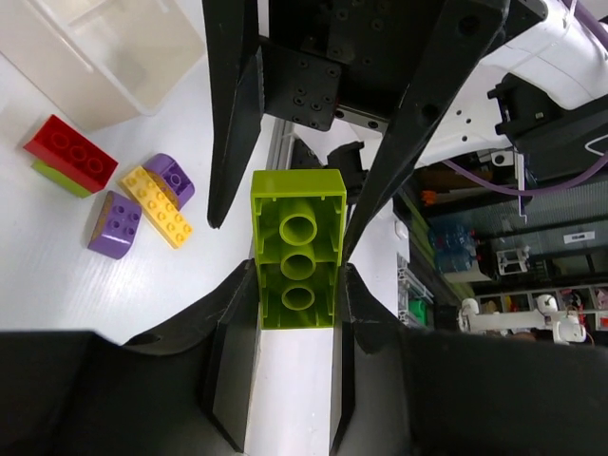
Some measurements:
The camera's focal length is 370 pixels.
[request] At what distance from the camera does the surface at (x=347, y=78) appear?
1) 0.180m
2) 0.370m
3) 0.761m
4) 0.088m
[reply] 1) 0.180m
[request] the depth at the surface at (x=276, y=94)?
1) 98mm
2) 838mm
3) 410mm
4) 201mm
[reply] 4) 201mm
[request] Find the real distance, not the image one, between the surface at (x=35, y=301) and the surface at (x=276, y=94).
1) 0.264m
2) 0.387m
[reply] 1) 0.264m
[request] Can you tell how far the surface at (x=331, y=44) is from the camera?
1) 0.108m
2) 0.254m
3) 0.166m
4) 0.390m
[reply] 3) 0.166m
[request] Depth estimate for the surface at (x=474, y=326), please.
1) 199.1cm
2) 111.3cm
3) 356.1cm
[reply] 2) 111.3cm
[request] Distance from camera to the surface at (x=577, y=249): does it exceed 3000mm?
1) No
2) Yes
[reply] 2) Yes
